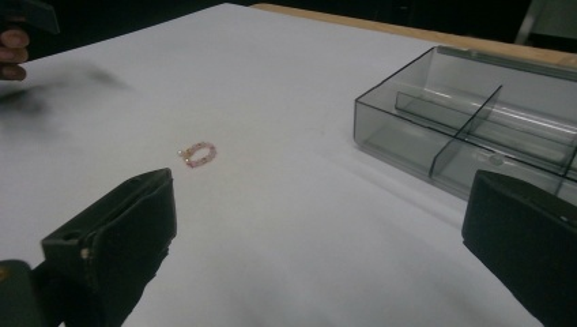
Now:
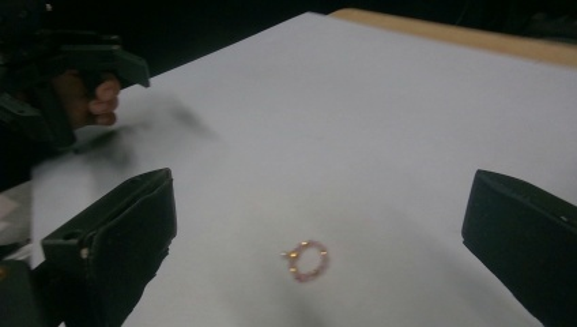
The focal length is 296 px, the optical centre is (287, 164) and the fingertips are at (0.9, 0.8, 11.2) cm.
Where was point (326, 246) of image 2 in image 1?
[215, 145]
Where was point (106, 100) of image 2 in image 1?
[13, 47]
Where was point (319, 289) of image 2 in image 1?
[206, 169]
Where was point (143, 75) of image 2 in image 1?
[51, 20]
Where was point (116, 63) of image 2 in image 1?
[22, 11]
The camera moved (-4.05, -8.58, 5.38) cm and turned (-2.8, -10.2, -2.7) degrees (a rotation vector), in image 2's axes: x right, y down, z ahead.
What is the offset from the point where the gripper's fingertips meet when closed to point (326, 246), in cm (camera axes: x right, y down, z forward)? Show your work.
Match in image 1: (215, 145)
Lens distortion: small
Without the rotation = (215, 145) rotated by (2.8, 10.2, 2.7) degrees = (270, 129)
Parallax in y = 129 - 246 = -117 px
Pixels from centre = 129 - 164 = -35 px
Depth = (focal length * move down - pixels from centre * move ahead) / parallax = (296 * (-8.58) - (-35) * 5.38) / (-117) = (-2539.68 - (-188.3)) / (-117) = -2351.38 / (-117) = 20.1 cm
Right of the camera = (x - centre x) * depth / focal length = (326 - 287) * 20.1 / 296 = 2.6 cm
Down from the camera = (y - centre y) * depth / focal length = (246 - 164) * 20.1 / 296 = 5.6 cm
From the fingertips = (right, down, depth) - fingertips = (2.6, 5.6, 20.1) - (0.9, 0.8, 11.2) = (1.7, 4.8, 8.9) cm
Between the fingers? no
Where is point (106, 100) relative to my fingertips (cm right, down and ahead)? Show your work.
Match in image 1: (13, 47)
Lens distortion: small
Without the rotation = (13, 47) rotated by (2.8, 10.2, 2.7) degrees = (99, 36)
Parallax in y = 36 - 100 = -64 px
Pixels from centre = 36 - 164 = -128 px
Depth = (focal length * move down - pixels from centre * move ahead) / parallax = (296 * (-8.58) - (-128) * 5.38) / (-64) = (-2539.68 - (-688.64)) / (-64) = -1851.04 / (-64) = 28.9 cm
Right of the camera = (x - centre x) * depth / focal length = (106 - 287) * 28.9 / 296 = -17.7 cm
Down from the camera = (y - centre y) * depth / focal length = (100 - 164) * 28.9 / 296 = -6.2 cm
From the fingertips = (right, down, depth) - fingertips = (-17.7, -6.2, 28.9) - (0.9, 0.8, 11.2) = (-18.6, -7.0, 17.7) cm
Between the fingers? no
